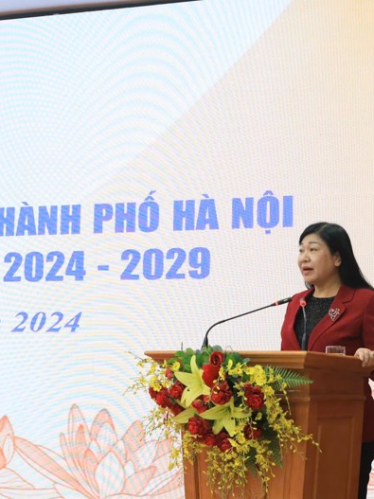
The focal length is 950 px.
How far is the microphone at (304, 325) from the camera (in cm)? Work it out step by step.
Edge pixels: (304, 302), (304, 350)
Real size across the line of sight ≈ 17.9 cm
Size in pixels = 350 − 302 = 48 px
Depth = focal length × real size / size in pixels = 950 × 17.9 / 48 = 354.3 cm
